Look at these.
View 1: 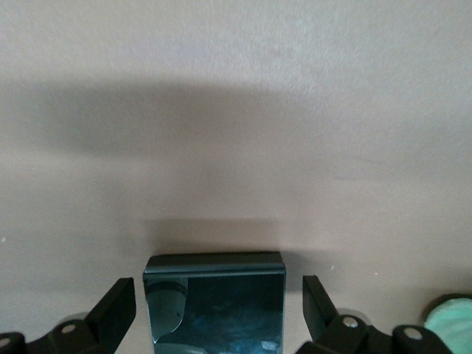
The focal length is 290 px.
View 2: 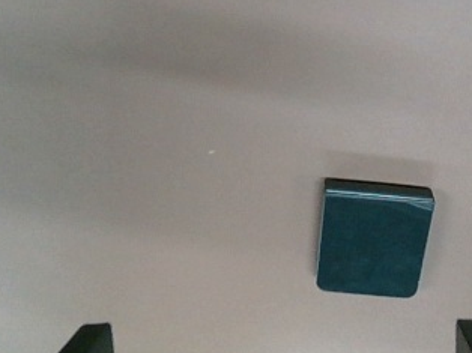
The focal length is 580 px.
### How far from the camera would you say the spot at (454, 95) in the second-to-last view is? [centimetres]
12.8 cm

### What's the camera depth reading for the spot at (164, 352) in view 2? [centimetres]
48.3 cm

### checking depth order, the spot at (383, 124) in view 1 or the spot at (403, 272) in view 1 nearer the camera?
The spot at (383, 124) in view 1

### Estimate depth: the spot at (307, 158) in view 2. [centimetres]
37.2 cm

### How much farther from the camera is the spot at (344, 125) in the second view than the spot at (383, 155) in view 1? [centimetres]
21.9 cm

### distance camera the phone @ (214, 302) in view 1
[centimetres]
14.0 cm

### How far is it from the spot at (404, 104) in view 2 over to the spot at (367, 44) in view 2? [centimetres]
4.5 cm

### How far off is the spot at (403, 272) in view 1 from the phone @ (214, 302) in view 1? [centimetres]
10.5 cm

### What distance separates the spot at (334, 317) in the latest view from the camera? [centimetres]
43.7 cm

